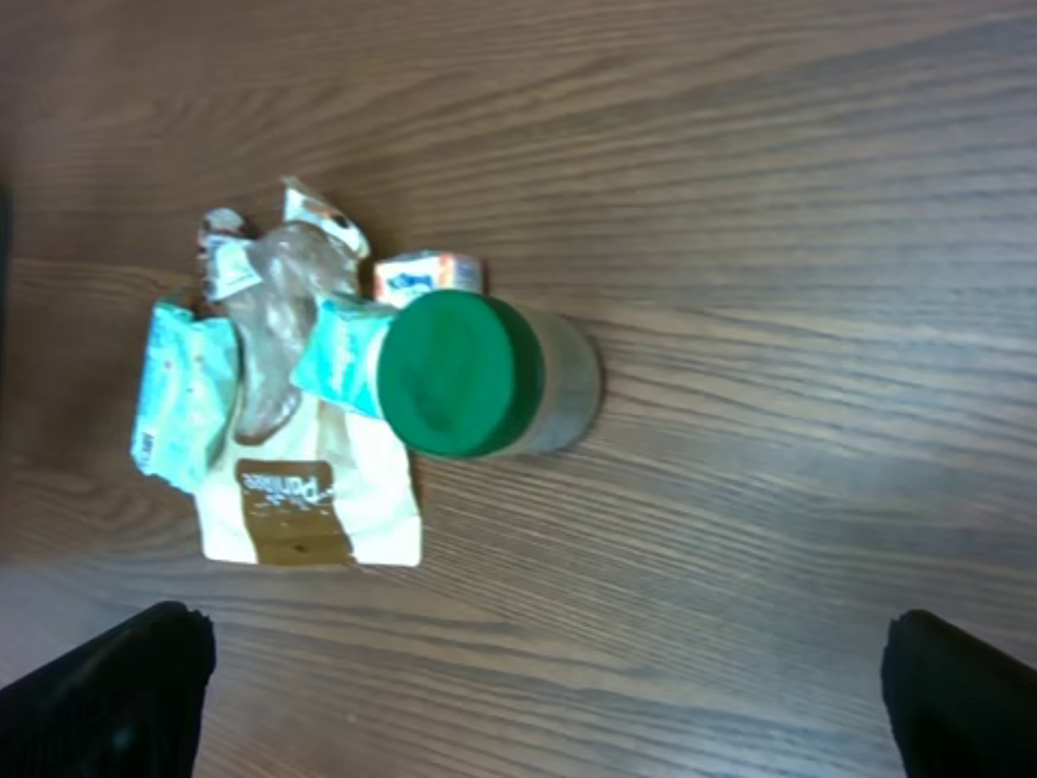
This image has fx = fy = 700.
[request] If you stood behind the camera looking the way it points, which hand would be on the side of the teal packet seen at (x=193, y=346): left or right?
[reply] left
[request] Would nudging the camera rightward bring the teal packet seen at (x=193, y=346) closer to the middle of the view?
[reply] no
